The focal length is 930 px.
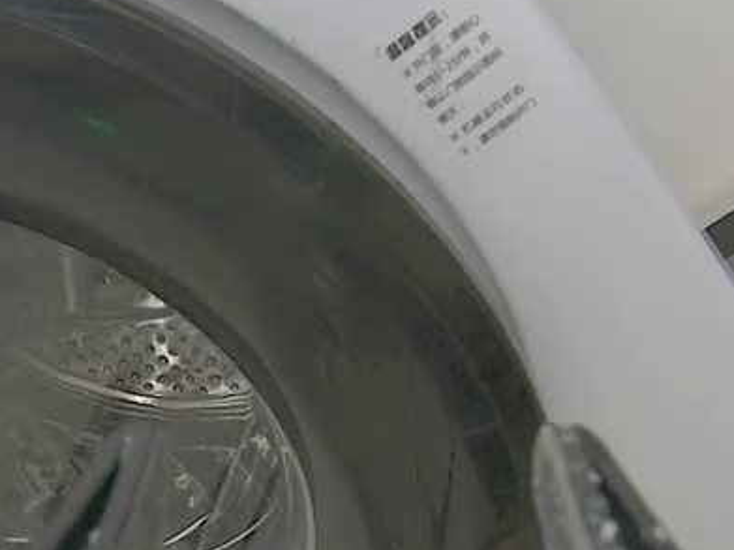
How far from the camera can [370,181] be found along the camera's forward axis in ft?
0.906

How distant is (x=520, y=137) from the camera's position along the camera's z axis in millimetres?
325

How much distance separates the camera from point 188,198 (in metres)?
0.283

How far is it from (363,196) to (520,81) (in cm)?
7.5

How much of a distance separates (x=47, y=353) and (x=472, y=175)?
226mm

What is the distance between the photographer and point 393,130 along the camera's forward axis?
12.72 inches

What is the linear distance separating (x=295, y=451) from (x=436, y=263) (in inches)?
4.22

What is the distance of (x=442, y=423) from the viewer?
0.317 metres

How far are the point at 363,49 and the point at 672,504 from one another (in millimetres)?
233

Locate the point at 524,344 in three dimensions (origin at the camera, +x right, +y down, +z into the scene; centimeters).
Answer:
(6.1, 2.7, 36.0)

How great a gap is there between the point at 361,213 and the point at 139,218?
71 millimetres

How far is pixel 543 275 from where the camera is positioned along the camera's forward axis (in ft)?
1.142

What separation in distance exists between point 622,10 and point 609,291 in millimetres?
646

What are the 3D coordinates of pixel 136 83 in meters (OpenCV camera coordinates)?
(-0.064, -0.052, 0.263)

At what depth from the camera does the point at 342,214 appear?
0.278 meters

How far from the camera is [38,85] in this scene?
0.267 metres

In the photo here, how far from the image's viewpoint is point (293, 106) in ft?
0.881

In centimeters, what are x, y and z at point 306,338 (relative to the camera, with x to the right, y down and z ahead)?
(-2.0, 2.2, 31.0)
